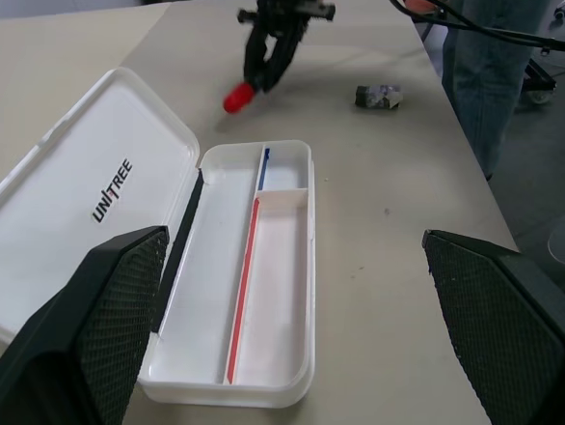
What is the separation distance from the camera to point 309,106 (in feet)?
1.162

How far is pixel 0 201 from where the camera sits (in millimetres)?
157

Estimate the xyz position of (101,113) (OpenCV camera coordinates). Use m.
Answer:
(-0.110, -0.060, 0.228)

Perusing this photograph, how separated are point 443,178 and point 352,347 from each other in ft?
0.474

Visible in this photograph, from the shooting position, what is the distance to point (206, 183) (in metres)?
0.288

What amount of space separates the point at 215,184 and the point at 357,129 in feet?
0.419

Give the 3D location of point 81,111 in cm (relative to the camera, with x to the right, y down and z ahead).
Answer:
(-11.4, -5.7, 21.1)

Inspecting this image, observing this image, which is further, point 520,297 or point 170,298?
point 170,298

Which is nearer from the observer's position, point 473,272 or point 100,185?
point 473,272

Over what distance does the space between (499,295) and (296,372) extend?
13.2 cm

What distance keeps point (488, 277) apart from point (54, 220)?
183 mm

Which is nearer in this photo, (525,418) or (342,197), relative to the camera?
(525,418)

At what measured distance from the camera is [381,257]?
0.742ft

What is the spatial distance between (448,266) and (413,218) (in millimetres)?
161

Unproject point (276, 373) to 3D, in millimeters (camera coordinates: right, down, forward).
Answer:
(-3, 78, 183)

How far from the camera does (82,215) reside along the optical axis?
19.4 cm

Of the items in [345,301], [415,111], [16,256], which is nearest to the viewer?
[16,256]

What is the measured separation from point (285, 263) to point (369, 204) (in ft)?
0.240

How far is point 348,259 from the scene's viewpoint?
0.227 metres

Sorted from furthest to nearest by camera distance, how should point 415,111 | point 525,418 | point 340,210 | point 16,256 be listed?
point 415,111, point 340,210, point 16,256, point 525,418

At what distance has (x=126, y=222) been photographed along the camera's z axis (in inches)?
8.60

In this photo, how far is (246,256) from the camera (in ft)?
0.748

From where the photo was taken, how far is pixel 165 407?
17.7cm
